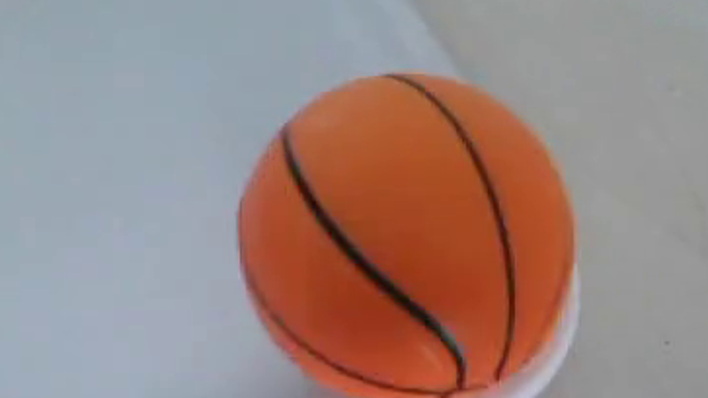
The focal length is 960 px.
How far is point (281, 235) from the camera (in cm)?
15.3
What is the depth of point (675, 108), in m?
0.230
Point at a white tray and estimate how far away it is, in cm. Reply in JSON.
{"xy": [18, 131], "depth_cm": 24.2}
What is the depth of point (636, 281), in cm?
20.3
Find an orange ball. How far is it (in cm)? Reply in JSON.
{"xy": [404, 215], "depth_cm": 14.6}
